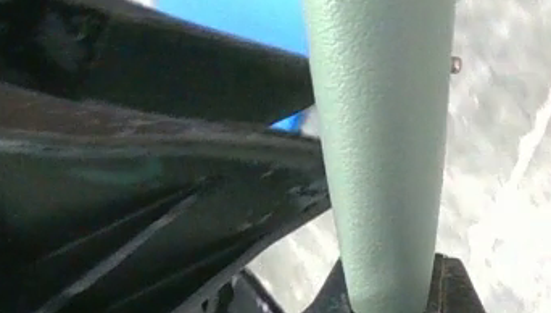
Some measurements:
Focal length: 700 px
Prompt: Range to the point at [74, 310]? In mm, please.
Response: 162 millimeters or so.

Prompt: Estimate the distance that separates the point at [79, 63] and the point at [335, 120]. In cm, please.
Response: Just about 10.9 centimeters.

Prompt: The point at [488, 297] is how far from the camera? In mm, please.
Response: 269 millimeters or so.

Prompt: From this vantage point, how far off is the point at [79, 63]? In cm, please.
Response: About 18.5 centimeters.

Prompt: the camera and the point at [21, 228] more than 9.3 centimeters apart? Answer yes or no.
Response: Yes.

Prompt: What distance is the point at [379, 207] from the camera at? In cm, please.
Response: The camera is 9.5 centimeters from the point at [379, 207].

